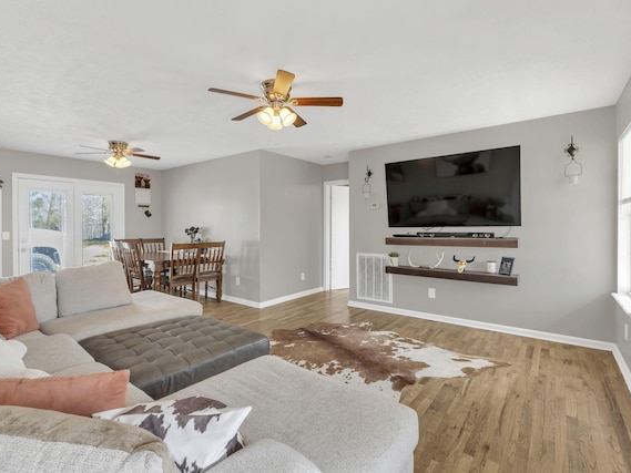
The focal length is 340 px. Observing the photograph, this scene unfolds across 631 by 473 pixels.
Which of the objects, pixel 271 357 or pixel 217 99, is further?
pixel 217 99

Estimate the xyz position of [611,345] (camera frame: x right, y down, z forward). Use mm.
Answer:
(2850, 1048, 3351)

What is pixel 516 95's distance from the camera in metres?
3.02

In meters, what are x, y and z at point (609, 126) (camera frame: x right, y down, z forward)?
(2.82, -1.06, 3.34)

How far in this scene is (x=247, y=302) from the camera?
5131mm

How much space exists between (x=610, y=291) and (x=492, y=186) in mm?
1487

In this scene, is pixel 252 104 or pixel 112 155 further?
pixel 112 155

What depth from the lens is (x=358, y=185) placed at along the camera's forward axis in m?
4.97

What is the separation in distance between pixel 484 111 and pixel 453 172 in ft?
2.85

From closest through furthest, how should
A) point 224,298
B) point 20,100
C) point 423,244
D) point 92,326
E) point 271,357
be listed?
1. point 271,357
2. point 92,326
3. point 20,100
4. point 423,244
5. point 224,298

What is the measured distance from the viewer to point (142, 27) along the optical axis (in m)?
1.90

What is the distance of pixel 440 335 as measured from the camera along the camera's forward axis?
3780 millimetres

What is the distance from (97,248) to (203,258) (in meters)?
2.29

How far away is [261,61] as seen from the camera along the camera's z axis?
2309 mm

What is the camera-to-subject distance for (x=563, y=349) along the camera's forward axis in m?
3.40

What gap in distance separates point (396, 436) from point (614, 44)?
2710 mm

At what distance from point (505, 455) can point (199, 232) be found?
5260mm

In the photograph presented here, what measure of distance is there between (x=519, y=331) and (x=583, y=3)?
124 inches

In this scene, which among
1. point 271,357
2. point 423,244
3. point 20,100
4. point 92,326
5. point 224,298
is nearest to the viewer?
point 271,357

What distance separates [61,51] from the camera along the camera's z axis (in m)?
2.14

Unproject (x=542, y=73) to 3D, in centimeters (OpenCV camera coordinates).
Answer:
(171, -123, 261)

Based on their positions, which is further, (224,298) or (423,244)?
(224,298)

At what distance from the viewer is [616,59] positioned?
240 centimetres
